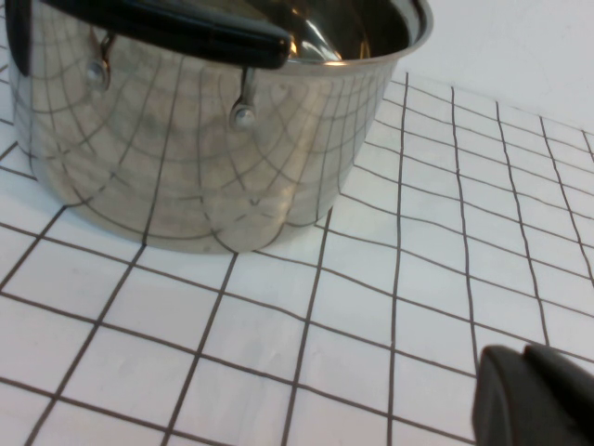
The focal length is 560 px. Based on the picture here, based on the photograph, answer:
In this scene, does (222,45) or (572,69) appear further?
(572,69)

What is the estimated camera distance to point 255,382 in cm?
26.2

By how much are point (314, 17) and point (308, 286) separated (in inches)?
8.53

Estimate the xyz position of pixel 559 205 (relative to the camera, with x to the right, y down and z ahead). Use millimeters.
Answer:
(212, -24, 457)

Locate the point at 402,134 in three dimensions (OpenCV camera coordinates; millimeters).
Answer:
(88, -83, 463)

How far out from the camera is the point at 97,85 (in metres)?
0.237

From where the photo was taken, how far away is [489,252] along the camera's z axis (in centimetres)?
38.7

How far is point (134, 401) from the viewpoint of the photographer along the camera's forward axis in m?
0.239

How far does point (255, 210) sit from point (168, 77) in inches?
3.64

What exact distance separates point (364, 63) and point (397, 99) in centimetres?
26.3

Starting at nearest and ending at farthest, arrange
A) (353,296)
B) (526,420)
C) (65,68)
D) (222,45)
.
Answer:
(526,420) → (222,45) → (65,68) → (353,296)

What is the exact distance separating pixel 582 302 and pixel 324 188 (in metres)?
0.196

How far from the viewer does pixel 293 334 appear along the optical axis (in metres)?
0.288

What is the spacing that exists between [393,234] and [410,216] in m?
0.028

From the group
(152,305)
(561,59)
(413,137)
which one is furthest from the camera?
(561,59)

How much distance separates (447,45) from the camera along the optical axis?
1.738ft

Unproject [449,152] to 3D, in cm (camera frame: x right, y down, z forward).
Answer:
(12.7, -6.8, 46.4)

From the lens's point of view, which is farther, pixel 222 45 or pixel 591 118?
pixel 591 118

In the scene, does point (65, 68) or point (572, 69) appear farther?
point (572, 69)

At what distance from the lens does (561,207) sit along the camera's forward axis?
1.498ft

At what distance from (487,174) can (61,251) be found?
12.97 inches

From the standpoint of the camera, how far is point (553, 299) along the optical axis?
1.216ft

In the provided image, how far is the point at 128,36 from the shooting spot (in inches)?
6.86
